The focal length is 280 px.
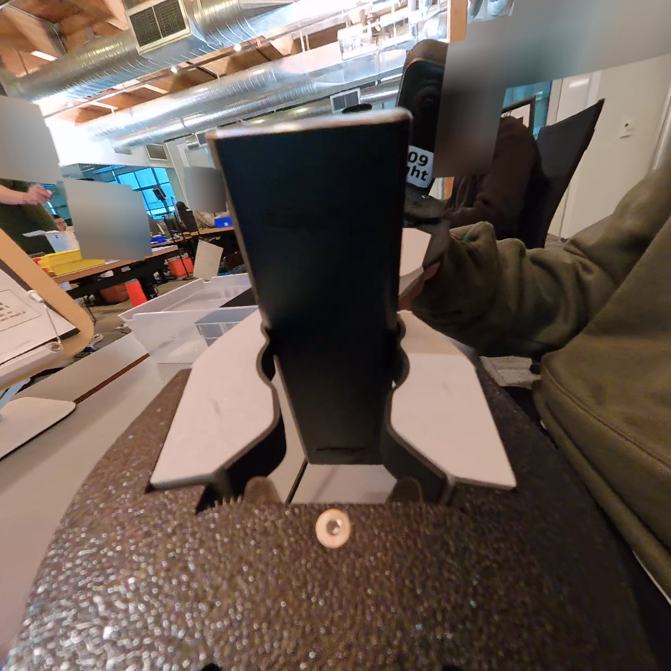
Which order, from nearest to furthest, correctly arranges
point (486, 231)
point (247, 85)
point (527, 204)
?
point (486, 231) → point (527, 204) → point (247, 85)

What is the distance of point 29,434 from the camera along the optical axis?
37.2 centimetres

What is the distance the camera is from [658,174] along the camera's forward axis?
10.79 inches

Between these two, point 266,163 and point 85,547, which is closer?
point 85,547

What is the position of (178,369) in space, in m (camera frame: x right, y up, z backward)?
(-0.268, -0.058, -0.480)

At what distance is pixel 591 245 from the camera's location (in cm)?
31.0

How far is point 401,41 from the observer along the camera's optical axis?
409.7cm

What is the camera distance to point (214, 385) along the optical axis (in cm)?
8.3

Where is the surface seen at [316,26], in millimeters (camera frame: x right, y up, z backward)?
(-255, 4065, -3702)

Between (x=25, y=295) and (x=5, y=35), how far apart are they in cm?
560.2

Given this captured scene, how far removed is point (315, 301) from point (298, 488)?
208 mm

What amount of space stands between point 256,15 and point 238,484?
4268 millimetres

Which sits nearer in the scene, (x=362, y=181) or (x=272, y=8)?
(x=362, y=181)

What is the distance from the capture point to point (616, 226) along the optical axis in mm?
294

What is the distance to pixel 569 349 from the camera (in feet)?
0.911

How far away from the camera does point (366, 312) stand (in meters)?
0.097

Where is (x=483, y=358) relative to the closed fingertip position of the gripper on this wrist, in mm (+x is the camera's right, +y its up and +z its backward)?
(210, -42, -255)

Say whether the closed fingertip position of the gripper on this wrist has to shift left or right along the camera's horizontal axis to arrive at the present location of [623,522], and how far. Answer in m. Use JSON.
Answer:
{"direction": "right", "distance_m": 0.187}

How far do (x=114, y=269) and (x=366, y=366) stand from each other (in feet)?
7.237

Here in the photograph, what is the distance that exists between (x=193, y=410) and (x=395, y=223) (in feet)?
0.249

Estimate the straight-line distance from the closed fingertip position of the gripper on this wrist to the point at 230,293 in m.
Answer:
0.551

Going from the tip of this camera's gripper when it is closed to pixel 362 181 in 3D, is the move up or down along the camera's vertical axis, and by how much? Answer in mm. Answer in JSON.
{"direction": "up", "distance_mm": 29}

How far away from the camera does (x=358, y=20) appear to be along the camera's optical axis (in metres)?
4.002

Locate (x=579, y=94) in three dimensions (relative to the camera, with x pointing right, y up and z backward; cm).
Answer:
(271.3, 267.4, -312.8)

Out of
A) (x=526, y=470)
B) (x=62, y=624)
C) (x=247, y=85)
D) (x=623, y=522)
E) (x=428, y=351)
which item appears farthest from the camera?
(x=247, y=85)

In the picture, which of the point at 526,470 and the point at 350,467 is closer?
the point at 526,470

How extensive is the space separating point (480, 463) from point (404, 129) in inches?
3.11
